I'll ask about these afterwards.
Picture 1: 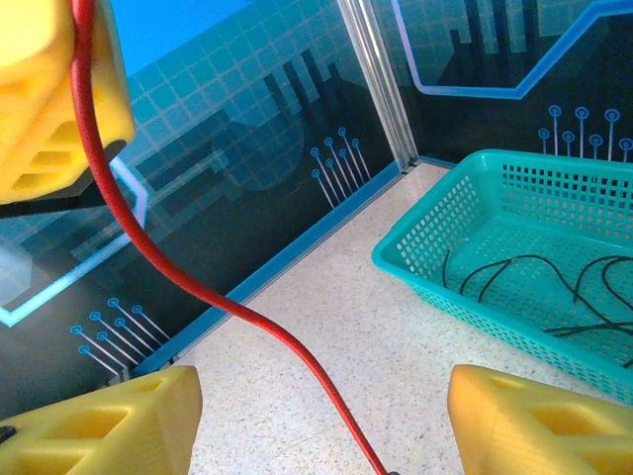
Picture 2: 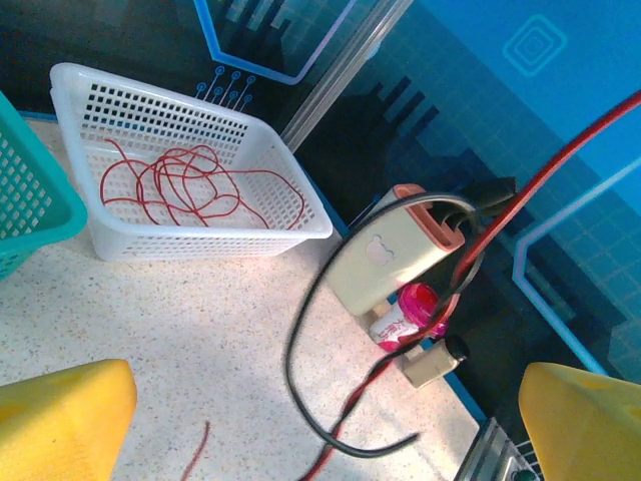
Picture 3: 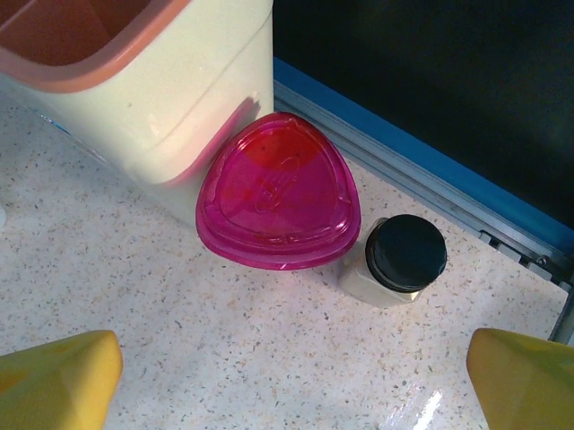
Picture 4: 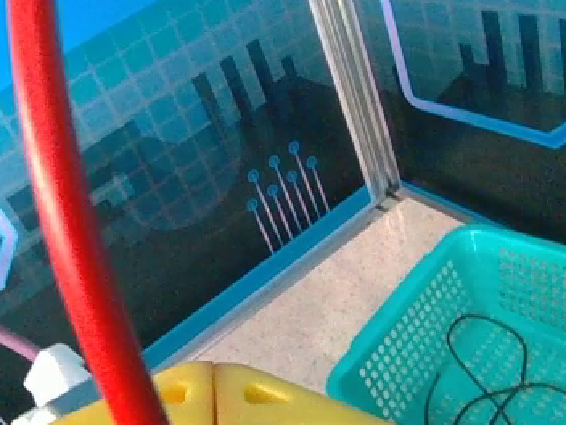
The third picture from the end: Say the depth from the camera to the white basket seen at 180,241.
I'd estimate 17.4in.
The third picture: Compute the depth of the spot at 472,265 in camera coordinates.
Estimated at 11.6in.
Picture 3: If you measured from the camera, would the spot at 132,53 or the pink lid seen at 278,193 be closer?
The spot at 132,53, by the look of it.
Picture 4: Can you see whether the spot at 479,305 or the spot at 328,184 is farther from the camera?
The spot at 328,184, I'd say.
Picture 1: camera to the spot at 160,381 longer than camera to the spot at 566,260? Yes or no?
No.
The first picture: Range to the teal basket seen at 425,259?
I'd say 21.9in.
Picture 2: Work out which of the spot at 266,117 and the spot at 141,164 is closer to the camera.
the spot at 141,164
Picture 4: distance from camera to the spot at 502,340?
Close to 27.9in.
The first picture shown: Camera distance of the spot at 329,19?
The depth is 27.3in.
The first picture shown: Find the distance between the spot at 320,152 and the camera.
It's 30.7in away.
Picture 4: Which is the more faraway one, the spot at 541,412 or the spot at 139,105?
The spot at 139,105 is further.
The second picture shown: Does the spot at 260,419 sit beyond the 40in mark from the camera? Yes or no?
No.
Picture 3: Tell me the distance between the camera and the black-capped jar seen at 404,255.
Around 7.6in.
